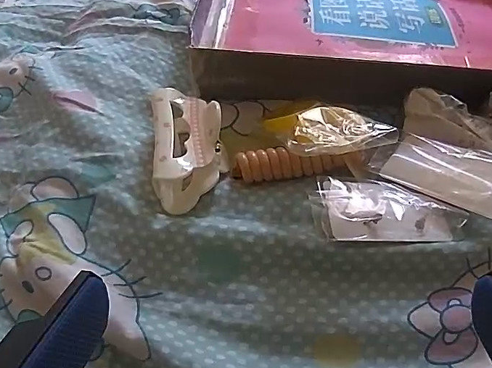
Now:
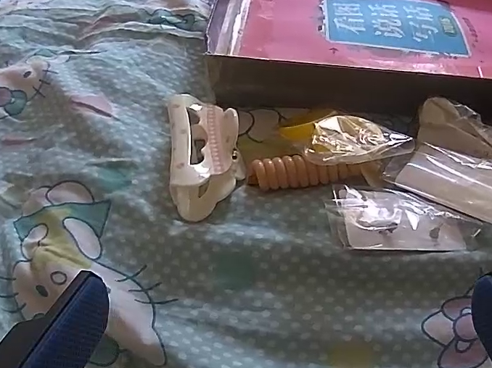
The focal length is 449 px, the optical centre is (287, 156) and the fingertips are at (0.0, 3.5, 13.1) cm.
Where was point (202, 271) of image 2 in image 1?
[185, 264]
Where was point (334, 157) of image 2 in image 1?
[317, 148]
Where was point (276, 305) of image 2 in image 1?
[260, 298]
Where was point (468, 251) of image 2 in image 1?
[454, 242]
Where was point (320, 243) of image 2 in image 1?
[304, 235]
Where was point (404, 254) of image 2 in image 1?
[389, 245]
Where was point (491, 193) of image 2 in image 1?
[477, 183]
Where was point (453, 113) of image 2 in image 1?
[439, 103]
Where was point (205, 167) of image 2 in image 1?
[188, 160]
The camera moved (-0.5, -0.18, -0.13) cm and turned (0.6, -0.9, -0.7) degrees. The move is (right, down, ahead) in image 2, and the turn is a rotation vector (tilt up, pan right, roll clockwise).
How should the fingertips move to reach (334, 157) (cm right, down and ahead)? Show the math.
Same point in image 1: (317, 148)
Lens distortion: small
Without the rotation = (317, 148) rotated by (-0.6, 0.9, 0.7) degrees = (324, 153)
Shift in x = 324 − 334 = -10 px
Pixels from centre = 324 − 287 = 37 px
Depth = (focal length × move right − pixels from centre × move ahead) / shift = (449 × (-0.5) − 37 × (-0.13)) / (-10) = (-224.5 − (-4.81)) / (-10) = -219.69 / (-10) = 22.0 cm
Right of the camera = (x − centre x) × depth / focal length = (334 − 287) × 22.0 / 449 = 2.3 cm
Down from the camera = (y − centre y) × depth / focal length = (157 − 156) × 22.0 / 449 = 0.0 cm
Offset = (right, down, depth) − fingertips = (2.3, 0.0, 22.0) − (0.0, 3.5, 13.1) = (2.3, -3.5, 8.9) cm
If I closed now, would that point be between the fingertips? no
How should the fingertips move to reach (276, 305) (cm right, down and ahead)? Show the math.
Same point in image 1: (260, 298)
Lens distortion: small
Without the rotation = (260, 298) rotated by (-0.6, 0.9, 0.7) degrees = (265, 303)
Shift in x = 265 − 276 = -11 px
Pixels from centre = 265 − 287 = -22 px
Depth = (focal length × move right − pixels from centre × move ahead) / shift = (449 × (-0.5) − (-22) × (-0.13)) / (-11) = (-224.5 − 2.86) / (-11) = -227.36 / (-11) = 20.7 cm
Right of the camera ≈ -0.5 cm
Down from the camera ≈ 7.1 cm
Offset = (right, down, depth) − fingertips = (-0.5, 7.1, 20.7) − (0.0, 3.5, 13.1) = (-0.5, 3.6, 7.6) cm
If I closed now, would that point be between the fingertips? no
